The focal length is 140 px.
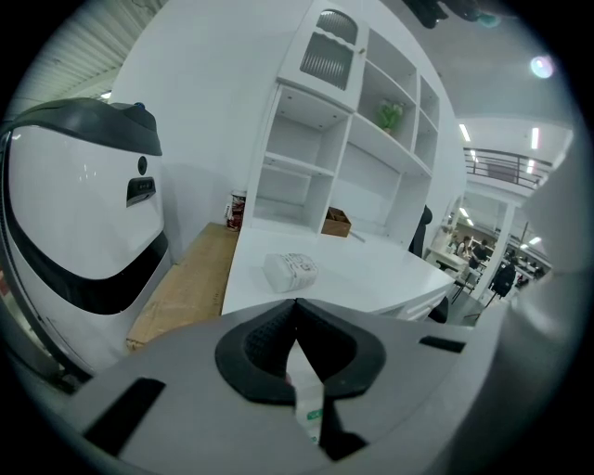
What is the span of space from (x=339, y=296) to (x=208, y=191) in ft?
2.218

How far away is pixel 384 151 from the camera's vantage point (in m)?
0.607

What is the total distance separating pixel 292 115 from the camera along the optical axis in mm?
493

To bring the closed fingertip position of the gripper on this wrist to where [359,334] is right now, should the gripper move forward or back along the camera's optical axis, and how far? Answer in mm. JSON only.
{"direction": "back", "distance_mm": 53}

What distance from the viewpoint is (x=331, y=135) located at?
506 mm

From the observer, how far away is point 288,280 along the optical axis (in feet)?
0.693

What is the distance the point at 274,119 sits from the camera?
1.698 ft

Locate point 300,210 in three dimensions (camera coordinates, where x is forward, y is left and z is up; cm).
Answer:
(72.1, -2.3, 13.1)

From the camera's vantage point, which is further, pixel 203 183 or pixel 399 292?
pixel 203 183

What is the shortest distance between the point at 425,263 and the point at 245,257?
888 mm

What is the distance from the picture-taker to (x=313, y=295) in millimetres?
223

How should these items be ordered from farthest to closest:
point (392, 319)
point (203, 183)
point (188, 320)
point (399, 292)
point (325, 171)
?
point (203, 183) → point (325, 171) → point (399, 292) → point (188, 320) → point (392, 319)

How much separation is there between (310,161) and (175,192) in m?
0.673

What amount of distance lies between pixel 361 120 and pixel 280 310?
0.642m

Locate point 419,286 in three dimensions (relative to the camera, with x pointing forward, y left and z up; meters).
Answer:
(0.331, -0.380, -0.156)

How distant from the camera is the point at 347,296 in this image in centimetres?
23.9

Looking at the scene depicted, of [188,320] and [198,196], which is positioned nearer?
[188,320]

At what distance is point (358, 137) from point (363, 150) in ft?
0.527

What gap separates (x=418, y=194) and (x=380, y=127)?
0.482 metres

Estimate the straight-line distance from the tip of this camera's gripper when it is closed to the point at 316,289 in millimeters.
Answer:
139

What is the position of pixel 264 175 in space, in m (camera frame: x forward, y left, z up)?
(0.627, 0.146, 0.283)

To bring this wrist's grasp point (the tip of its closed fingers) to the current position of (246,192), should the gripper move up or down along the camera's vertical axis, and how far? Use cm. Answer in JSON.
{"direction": "up", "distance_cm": 23.7}

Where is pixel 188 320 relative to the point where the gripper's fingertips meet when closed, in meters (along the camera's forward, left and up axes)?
(0.071, 0.189, -0.091)

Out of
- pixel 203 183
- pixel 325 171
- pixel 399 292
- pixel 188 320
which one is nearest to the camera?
pixel 188 320

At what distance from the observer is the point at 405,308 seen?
0.281 metres

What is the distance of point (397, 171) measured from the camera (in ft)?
2.642

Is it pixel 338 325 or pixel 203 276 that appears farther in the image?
pixel 203 276
